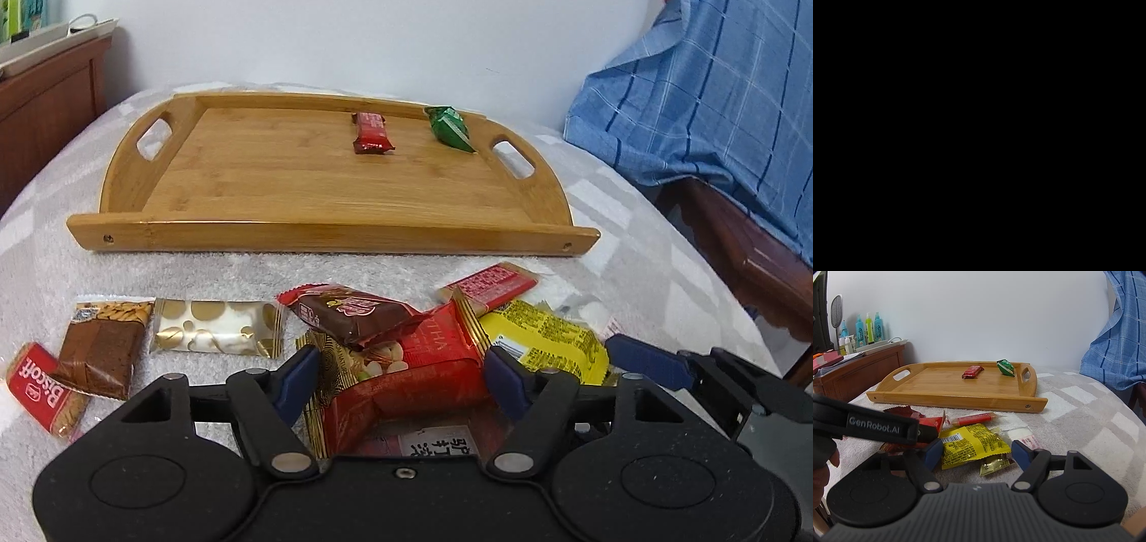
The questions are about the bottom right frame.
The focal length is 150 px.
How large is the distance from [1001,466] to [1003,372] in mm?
284

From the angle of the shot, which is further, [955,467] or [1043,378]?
[1043,378]

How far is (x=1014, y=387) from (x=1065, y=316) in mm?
518

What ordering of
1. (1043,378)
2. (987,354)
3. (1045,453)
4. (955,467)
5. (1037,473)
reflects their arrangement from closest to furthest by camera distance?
1. (1037,473)
2. (1045,453)
3. (955,467)
4. (1043,378)
5. (987,354)

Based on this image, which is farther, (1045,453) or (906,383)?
(906,383)

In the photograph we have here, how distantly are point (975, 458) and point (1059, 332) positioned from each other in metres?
0.673

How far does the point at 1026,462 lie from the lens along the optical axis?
0.317 feet

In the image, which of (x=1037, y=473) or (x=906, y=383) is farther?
(x=906, y=383)

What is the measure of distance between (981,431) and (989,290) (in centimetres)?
65.7

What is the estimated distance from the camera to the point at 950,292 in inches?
23.08

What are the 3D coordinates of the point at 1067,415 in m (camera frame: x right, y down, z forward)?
(0.157, 0.020, 0.240)

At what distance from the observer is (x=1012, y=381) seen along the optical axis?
35.2cm

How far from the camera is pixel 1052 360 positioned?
2.099 feet

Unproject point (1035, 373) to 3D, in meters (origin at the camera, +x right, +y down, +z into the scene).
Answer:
(0.120, -0.062, 0.305)

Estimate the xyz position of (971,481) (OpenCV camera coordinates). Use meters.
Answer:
(-0.006, 0.081, 0.149)

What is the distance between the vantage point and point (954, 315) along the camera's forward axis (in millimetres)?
641

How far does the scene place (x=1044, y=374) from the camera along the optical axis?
444 mm

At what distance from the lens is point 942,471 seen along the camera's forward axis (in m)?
0.157

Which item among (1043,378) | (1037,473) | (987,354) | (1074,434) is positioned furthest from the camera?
(987,354)

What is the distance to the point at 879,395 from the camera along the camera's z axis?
0.289 meters

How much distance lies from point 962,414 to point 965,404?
1.7 centimetres

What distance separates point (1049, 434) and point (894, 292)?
97.3 cm

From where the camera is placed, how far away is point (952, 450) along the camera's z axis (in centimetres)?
14.7
